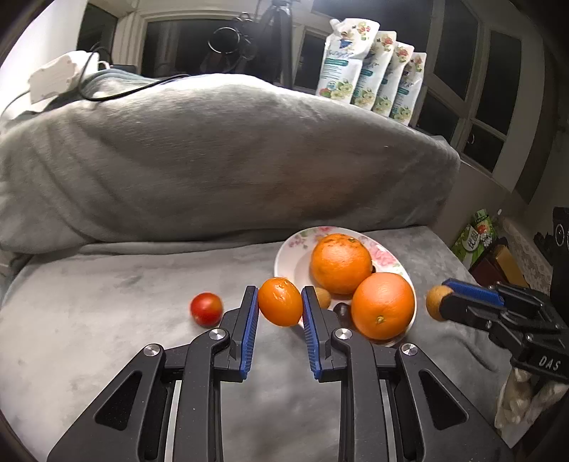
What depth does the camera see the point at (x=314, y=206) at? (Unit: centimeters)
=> 28.3 cm.
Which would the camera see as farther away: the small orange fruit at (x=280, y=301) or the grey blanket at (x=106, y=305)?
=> The grey blanket.
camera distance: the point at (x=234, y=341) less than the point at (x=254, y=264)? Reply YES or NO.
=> YES.
